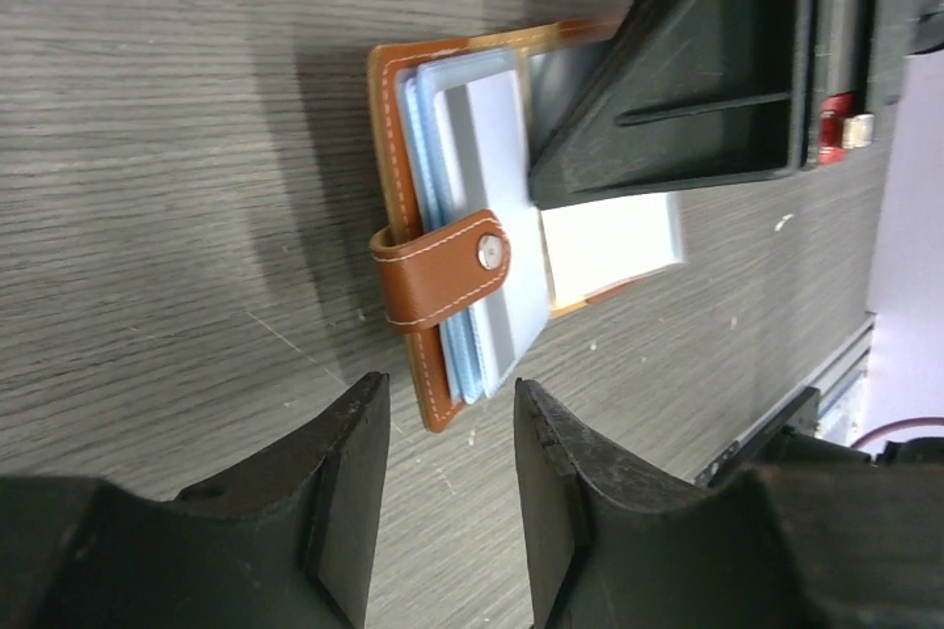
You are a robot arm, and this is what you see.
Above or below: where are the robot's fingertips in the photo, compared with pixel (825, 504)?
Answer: above
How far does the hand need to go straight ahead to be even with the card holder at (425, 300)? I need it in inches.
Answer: 0.3 inches
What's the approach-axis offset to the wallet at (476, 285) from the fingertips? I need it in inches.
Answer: 0.7 inches
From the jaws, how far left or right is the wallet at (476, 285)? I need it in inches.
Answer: 0.3 inches to the right
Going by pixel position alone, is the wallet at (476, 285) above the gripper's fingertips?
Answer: yes
